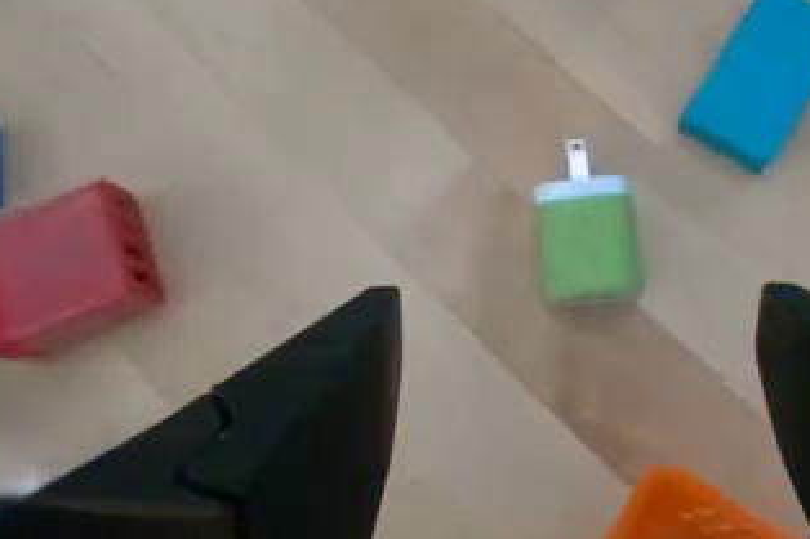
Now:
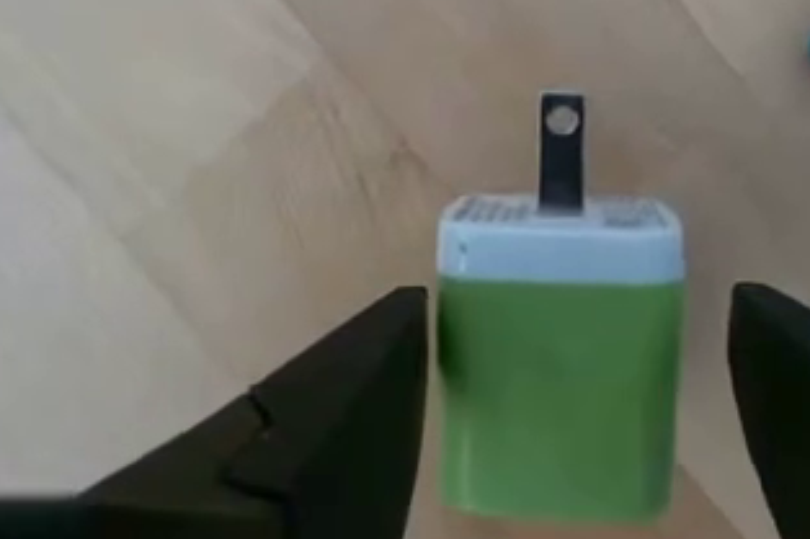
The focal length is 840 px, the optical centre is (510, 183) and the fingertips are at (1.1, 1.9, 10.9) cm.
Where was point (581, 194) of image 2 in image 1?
[587, 174]
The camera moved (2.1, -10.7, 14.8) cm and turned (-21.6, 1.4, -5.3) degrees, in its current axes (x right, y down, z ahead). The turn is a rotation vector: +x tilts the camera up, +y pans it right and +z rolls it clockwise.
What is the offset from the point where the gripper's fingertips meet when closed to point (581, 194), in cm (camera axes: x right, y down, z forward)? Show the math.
Same point in image 1: (587, 174)
Lens distortion: small
With the camera's turn undone = (587, 174) rotated by (21.6, -1.4, 5.3) degrees = (587, -152)
Parallax in y = -152 − 194 = -346 px
Pixels from centre = -152 − 183 = -335 px
Depth = (focal length × move down − pixels from centre × move ahead) ÷ parallax = (840 × (-10.7) − (-335) × 14.8) ÷ (-346) = (-8988 − (-4958)) ÷ (-346) = -4030 ÷ (-346) = 11.6 cm
Right of the camera = (x − centre x) × depth ÷ focal length = (581 − 510) × 11.6 ÷ 840 = 1.0 cm
Down from the camera = (y − centre y) × depth ÷ focal length = (194 − 183) × 11.6 ÷ 840 = 0.2 cm
Offset = (right, down, depth) − fingertips = (1.0, 0.2, 11.6) − (1.1, 1.9, 10.9) = (-0.1, -1.7, 0.7) cm
Between the fingers? maybe
